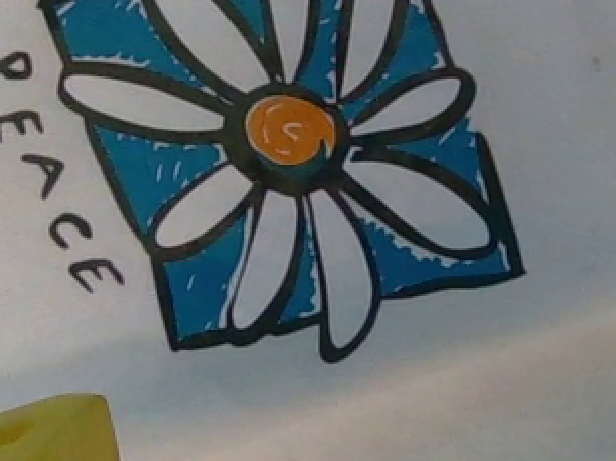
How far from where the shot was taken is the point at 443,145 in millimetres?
142

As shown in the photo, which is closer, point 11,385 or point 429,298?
point 429,298

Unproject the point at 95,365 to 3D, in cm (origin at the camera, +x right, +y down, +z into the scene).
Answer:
(-4.2, 2.6, 16.6)

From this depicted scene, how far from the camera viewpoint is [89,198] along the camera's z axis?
15.7 centimetres

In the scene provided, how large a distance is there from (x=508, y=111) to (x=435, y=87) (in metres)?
0.014

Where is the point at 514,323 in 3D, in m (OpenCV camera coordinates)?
(0.039, 0.017, 0.148)

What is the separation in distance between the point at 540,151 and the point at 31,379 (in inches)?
4.38

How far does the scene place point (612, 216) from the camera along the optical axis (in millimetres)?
140

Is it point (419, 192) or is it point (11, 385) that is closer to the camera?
point (419, 192)

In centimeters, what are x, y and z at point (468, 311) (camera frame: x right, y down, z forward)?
(3.0, 1.5, 14.9)

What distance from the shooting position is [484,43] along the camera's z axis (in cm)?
13.6

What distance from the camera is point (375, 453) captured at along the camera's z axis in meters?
0.161

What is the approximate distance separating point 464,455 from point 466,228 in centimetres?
4.5

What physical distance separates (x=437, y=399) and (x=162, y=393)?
0.180 ft

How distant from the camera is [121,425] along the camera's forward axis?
168 millimetres

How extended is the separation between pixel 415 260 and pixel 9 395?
0.290 ft

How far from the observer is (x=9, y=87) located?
0.504 feet

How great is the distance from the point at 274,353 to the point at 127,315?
1.18 inches

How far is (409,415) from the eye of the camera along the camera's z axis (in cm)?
15.7

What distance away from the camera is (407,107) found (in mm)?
142

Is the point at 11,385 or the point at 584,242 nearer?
the point at 584,242
